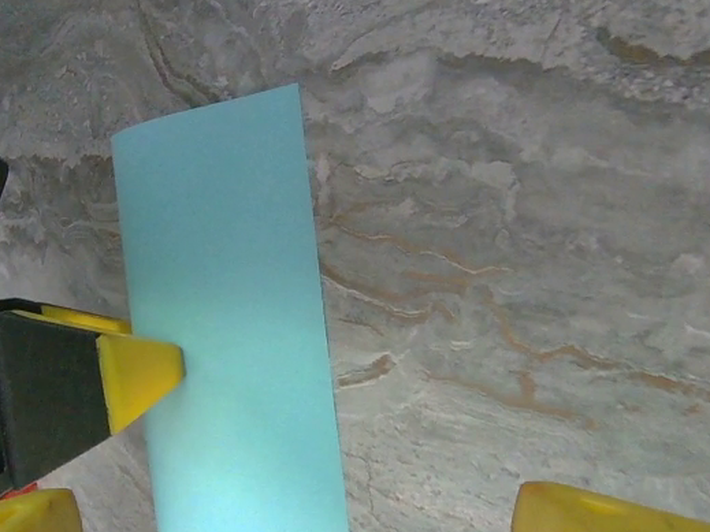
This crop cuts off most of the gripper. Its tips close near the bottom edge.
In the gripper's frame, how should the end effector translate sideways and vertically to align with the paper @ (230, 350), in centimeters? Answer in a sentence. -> It's 2.6 centimeters to the left and 4.0 centimeters down in the gripper's frame.
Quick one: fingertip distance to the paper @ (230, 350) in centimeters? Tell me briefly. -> 13.5 centimeters.
